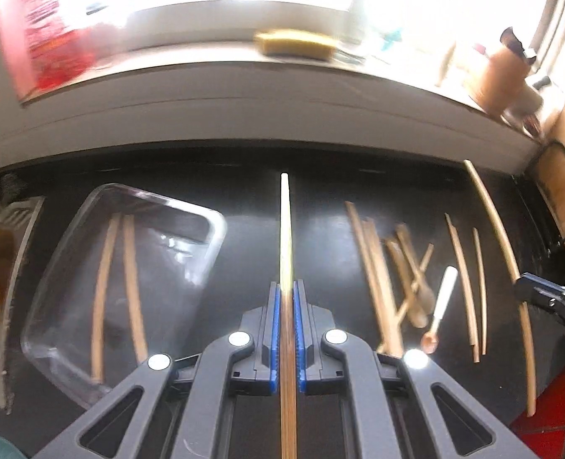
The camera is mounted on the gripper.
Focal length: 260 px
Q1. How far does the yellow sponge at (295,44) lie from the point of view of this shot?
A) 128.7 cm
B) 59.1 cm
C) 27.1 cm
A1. C

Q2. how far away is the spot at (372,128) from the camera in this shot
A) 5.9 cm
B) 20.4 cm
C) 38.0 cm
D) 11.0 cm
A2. C

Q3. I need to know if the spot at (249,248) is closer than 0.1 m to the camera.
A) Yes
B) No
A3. B

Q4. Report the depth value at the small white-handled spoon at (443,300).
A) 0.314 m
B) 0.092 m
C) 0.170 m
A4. A

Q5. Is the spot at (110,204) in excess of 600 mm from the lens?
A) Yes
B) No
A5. B

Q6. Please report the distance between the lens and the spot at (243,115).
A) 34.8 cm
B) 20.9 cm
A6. A

